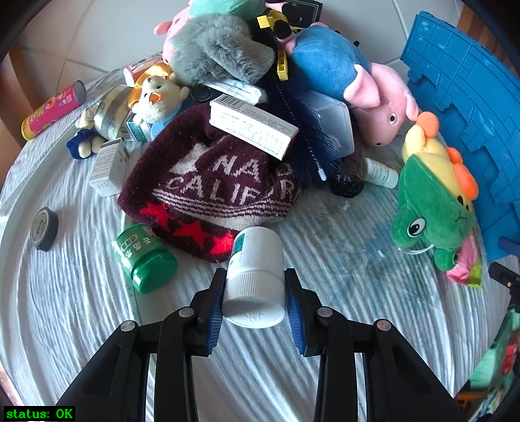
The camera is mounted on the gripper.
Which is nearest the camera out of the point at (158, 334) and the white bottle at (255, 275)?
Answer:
point at (158, 334)
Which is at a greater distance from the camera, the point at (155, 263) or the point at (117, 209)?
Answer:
point at (117, 209)
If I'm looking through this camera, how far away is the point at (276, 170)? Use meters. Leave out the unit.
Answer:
0.158
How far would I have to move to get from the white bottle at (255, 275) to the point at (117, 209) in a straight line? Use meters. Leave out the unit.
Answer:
0.176
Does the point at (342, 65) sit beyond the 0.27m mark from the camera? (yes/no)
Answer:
no
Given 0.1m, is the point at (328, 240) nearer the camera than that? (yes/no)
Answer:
no
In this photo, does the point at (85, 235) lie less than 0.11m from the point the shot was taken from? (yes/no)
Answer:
no
